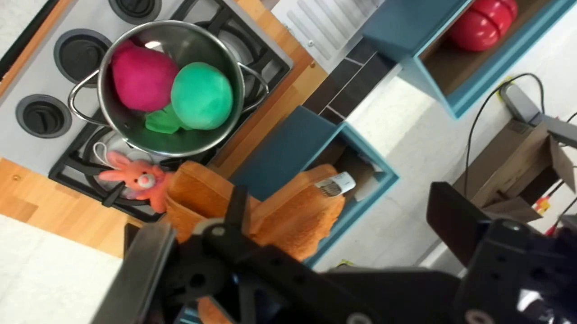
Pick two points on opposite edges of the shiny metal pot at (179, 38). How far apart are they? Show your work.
Physical span ≈ 12.9 cm
Edges: (126, 141), (218, 39)
Span in pixels = √((218 − 126)² + (141 − 39)²) = 137 px
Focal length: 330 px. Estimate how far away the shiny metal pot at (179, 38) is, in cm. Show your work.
Depth = focal length × physical span ÷ span in pixels = 330 × 12.9 ÷ 137 = 31.1 cm
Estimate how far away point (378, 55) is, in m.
0.372
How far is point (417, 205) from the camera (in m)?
1.479
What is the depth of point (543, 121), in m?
1.342
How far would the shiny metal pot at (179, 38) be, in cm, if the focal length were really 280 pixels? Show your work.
Depth = focal length × physical span ÷ span in pixels = 280 × 12.9 ÷ 137 = 26.4 cm
